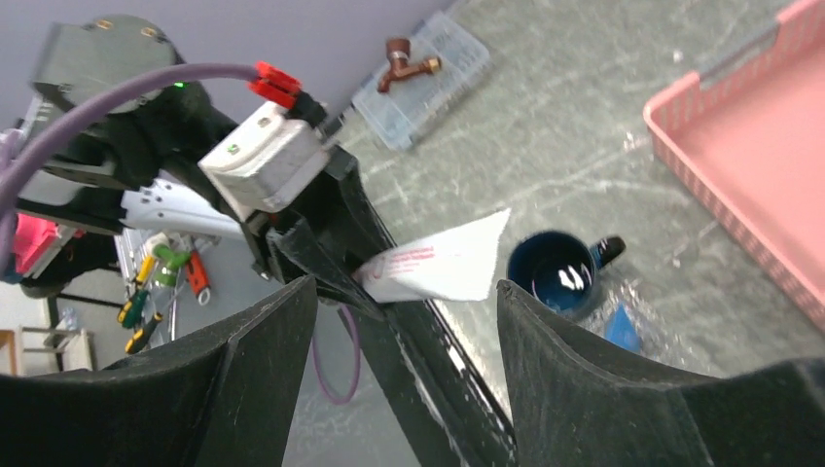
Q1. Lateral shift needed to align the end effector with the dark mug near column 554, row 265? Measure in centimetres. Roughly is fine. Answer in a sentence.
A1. To line the gripper up with the dark mug near column 554, row 265, it needs to move 16 cm right.

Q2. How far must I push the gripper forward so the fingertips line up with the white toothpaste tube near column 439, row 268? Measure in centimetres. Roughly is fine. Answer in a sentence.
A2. The remaining forward travel before the fingers are even with the white toothpaste tube near column 439, row 268 is 5 cm.

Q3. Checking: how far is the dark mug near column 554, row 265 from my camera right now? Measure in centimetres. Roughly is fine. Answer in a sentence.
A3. The camera sees the dark mug near column 554, row 265 at a depth of 50 cm.

